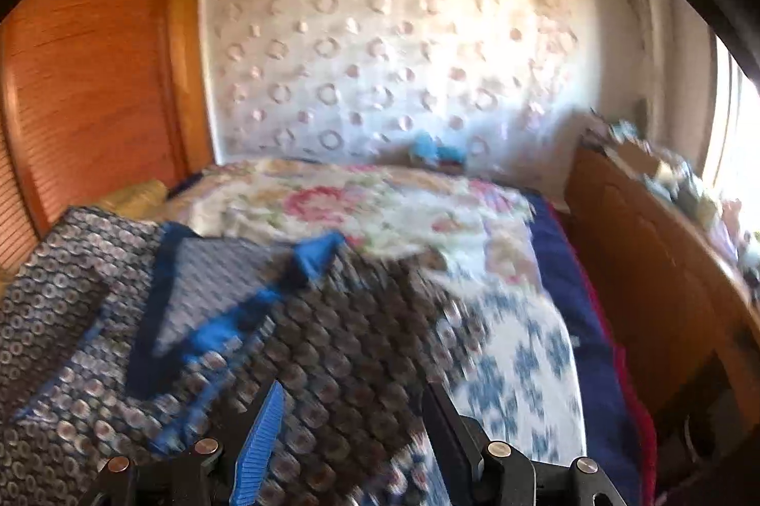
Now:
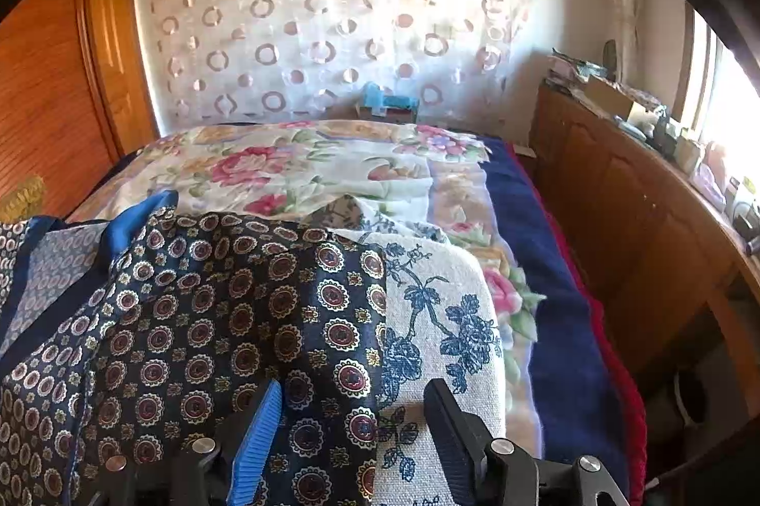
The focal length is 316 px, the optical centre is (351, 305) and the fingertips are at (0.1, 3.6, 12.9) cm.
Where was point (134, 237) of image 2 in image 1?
[327, 265]
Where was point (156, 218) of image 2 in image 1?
[343, 252]
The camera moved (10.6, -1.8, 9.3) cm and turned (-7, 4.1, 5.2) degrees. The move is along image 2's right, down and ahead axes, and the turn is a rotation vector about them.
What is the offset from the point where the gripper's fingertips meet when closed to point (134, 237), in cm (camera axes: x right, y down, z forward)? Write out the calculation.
Same point in image 1: (327, 265)
Lens distortion: too large to triangulate
Depth by eye ≈ 17.5 cm
Right of the camera ≈ -14.9 cm
Down from the camera ≈ -4.7 cm
Offset = (right, down, depth) - fingertips = (-14.9, -4.7, 17.5) - (0.1, 3.6, 12.9) = (-15.0, -8.3, 4.6) cm
Between the fingers? no
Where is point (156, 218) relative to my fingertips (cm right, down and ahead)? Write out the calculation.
Same point in image 1: (343, 252)
Lens distortion: too large to triangulate
Depth by eye ≈ 18.1 cm
Right of the camera ≈ -13.5 cm
Down from the camera ≈ -6.0 cm
Offset = (right, down, depth) - fingertips = (-13.5, -6.0, 18.1) - (0.1, 3.6, 12.9) = (-13.6, -9.6, 5.2) cm
Between the fingers? no
